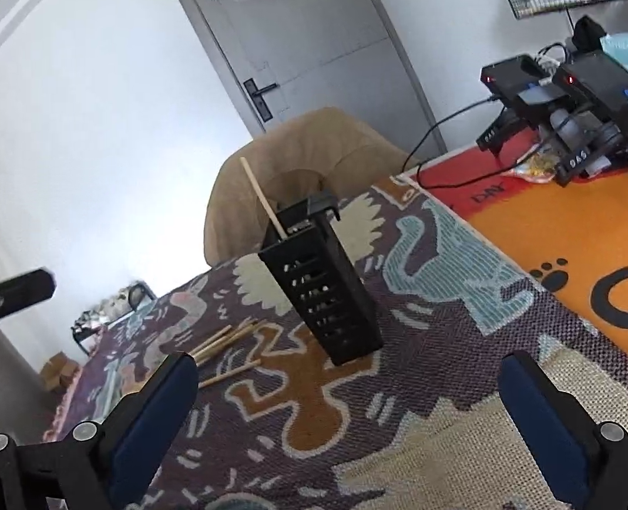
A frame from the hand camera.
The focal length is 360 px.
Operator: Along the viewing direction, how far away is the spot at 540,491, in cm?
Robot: 12.7 cm
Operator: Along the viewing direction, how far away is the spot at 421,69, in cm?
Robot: 149.1 cm
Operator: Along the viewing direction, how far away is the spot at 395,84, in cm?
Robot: 163.9 cm
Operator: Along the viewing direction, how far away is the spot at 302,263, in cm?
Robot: 25.1 cm
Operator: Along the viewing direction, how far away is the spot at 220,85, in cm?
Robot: 159.0 cm
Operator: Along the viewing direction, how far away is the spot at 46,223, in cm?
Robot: 179.3 cm
